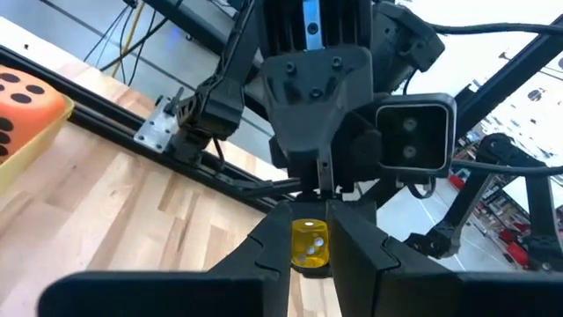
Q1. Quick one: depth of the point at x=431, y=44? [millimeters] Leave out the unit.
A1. 216

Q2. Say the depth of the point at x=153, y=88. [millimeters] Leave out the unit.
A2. 2290

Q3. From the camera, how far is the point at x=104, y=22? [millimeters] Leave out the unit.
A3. 2569

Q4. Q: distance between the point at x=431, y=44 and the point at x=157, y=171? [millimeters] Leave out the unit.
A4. 429

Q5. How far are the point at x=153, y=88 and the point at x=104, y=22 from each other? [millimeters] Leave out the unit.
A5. 936

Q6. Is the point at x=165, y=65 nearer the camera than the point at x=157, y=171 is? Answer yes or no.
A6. No

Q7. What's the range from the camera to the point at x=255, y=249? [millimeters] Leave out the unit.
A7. 67

